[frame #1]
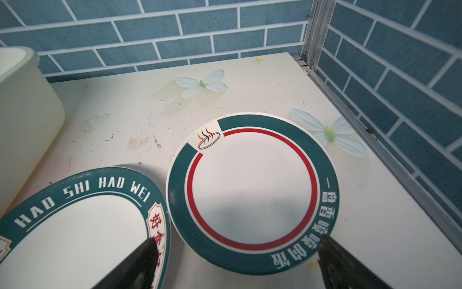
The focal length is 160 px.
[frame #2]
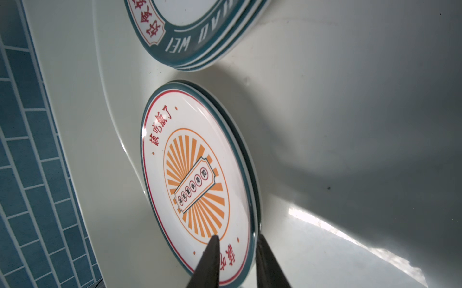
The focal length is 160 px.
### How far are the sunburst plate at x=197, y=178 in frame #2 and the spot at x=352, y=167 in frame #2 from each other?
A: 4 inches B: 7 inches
A

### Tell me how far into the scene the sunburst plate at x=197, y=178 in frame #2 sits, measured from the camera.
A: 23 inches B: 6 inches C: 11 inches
B

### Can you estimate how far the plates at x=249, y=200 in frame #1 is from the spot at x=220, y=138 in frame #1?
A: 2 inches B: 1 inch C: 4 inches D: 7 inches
C

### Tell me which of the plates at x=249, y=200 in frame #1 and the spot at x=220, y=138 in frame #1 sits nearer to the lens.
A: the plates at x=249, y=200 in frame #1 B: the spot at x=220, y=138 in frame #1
A

